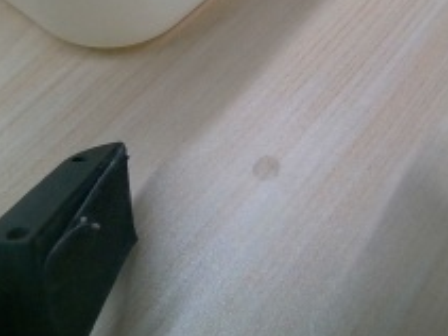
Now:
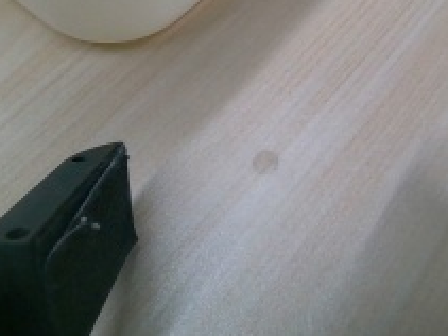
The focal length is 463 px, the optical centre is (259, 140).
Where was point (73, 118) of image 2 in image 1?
[72, 124]
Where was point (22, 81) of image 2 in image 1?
[20, 87]
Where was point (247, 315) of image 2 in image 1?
[248, 323]
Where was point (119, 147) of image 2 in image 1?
on the gripper
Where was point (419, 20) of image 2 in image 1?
[419, 23]
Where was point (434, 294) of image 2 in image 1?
[436, 301]
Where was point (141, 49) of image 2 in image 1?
[140, 54]
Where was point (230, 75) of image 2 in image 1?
[230, 80]
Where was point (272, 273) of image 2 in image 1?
[274, 280]
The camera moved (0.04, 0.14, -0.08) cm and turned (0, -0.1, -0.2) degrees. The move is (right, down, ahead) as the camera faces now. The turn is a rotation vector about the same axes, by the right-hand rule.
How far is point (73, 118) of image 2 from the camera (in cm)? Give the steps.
In image 1: (72, 124)
Lens distortion: small
Without the rotation = (72, 124) rotated by (0, 0.1, 0.2) degrees = (73, 123)
Disparity in y = 123 − 118 = 5 px, too small to triangulate
Depth by eye ≈ 11.8 cm
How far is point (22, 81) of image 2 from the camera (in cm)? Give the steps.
In image 1: (20, 87)
Lens distortion: small
Without the rotation = (20, 87) rotated by (0, 0.1, 0.2) degrees = (21, 86)
Disparity in y = 86 − 81 = 5 px, too small to triangulate
Depth by eye ≈ 12.4 cm
